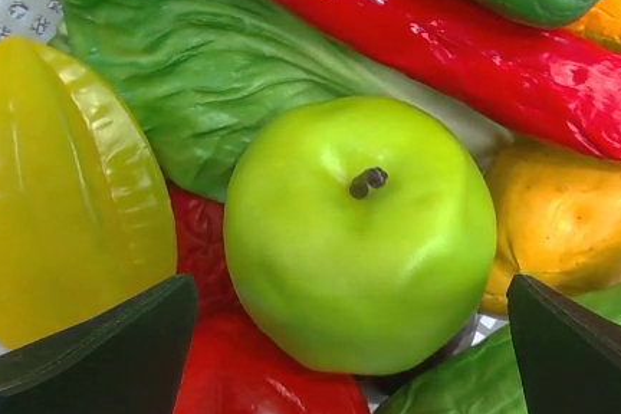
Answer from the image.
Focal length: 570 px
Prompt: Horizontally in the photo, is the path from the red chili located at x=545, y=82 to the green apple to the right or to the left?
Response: left

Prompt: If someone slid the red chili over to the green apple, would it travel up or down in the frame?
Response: down

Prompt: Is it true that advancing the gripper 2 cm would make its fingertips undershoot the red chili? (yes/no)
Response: yes

